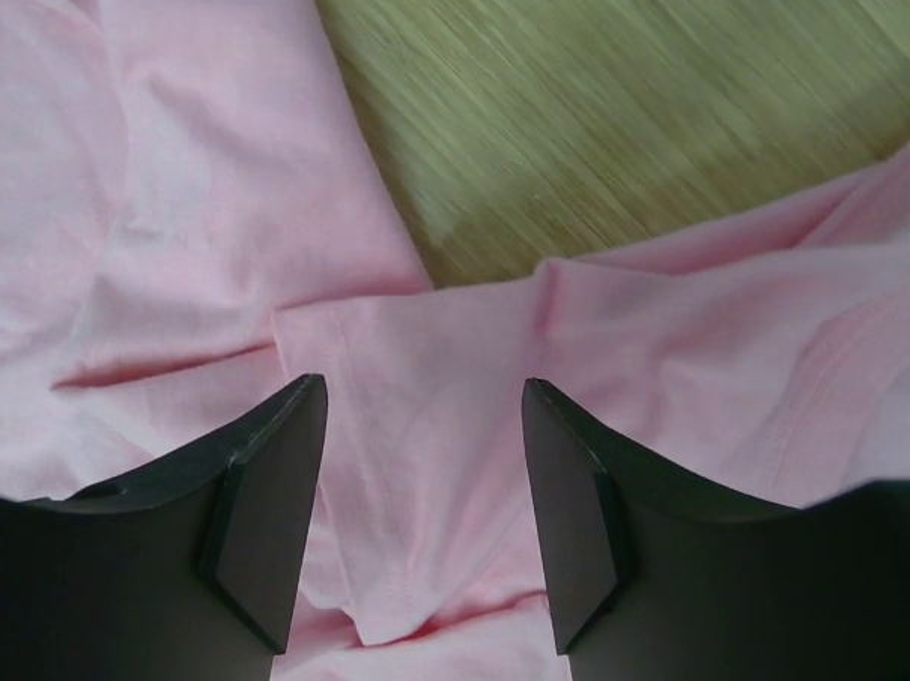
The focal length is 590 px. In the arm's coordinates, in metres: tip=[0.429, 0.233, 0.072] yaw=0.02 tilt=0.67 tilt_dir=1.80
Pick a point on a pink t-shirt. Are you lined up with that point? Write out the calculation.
Pink t-shirt: pixel (429, 426)
Going straight down, the gripper lands at: (440, 351)
Offset right in the image: about -0.003 m
Offset up in the image: about -0.025 m
Image right, in the arm's axes = (cos(yaw), sin(yaw)) = (cos(0.02), sin(0.02)) = (1.000, 0.020)
Image up, in the arm's axes = (-sin(yaw), cos(yaw)) = (-0.020, 1.000)
Move = offset right * image right + offset up * image up = -0.003 * (1.000, 0.020) + (-0.025) * (-0.020, 1.000) = (-0.003, -0.025) m
Goal = tip + move = (0.429, 0.233) + (-0.003, -0.025) = (0.426, 0.208) m
Distance to move = sqrt((-0.003)^2 + (-0.025)^2) = 0.025 m
Lined up (within 0.02 m)? 0.025 >= 0.02, so no
